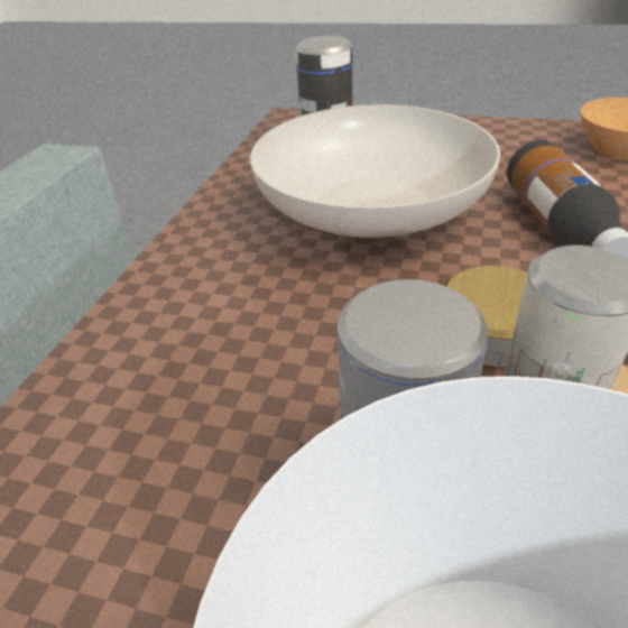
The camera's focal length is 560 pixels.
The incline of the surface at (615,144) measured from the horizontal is 60°.
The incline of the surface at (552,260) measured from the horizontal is 0°.
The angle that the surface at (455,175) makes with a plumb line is 56°.
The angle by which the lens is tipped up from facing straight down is 51°.
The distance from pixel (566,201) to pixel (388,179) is 20.2 cm.
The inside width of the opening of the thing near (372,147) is 23.5 cm.
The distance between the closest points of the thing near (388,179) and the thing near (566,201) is 2.8 cm.
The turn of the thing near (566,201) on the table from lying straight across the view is 84°.
